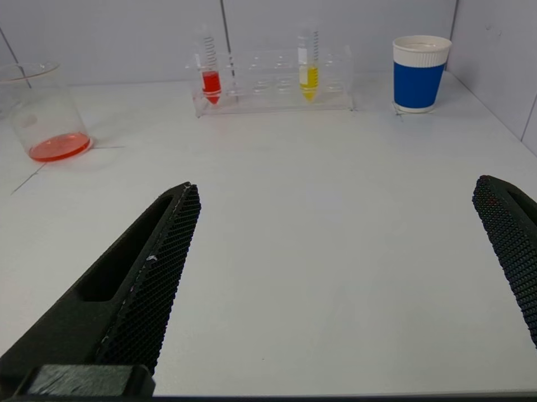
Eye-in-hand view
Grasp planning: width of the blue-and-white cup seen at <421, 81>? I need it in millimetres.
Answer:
63 millimetres
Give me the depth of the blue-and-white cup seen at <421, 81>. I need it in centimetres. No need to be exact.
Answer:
49 centimetres
